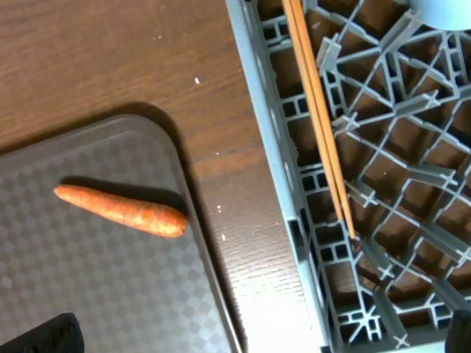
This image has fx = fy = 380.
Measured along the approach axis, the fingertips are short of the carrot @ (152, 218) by 24 centimeters.
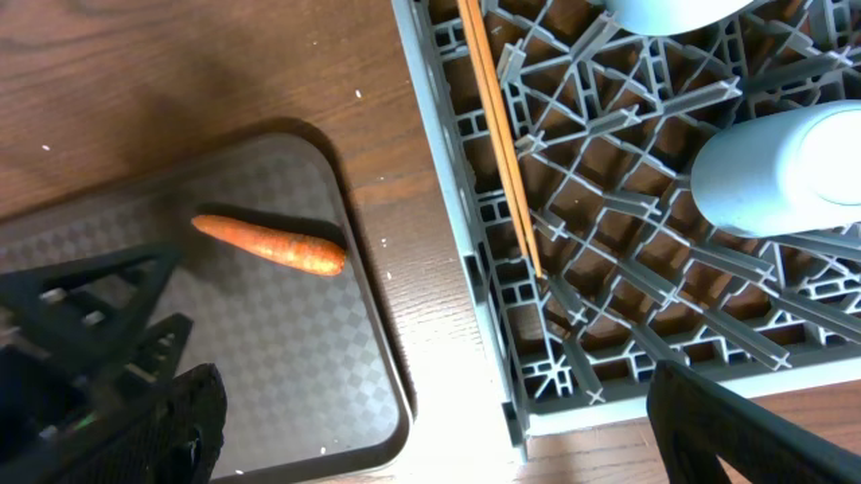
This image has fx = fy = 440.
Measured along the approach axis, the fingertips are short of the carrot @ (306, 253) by 24 centimeters.
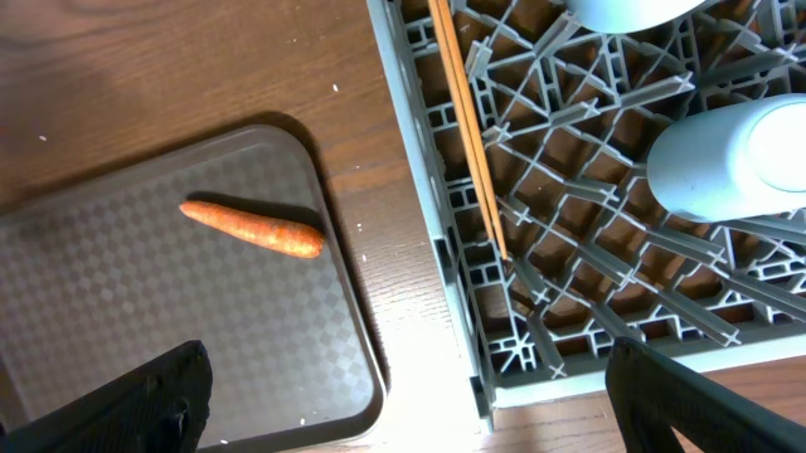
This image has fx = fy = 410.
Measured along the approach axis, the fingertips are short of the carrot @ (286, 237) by 24 centimeters.
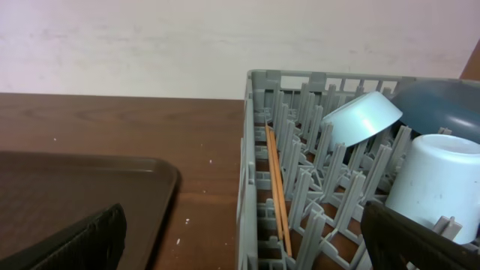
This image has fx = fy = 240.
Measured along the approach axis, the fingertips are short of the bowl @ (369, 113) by 24 centimeters.
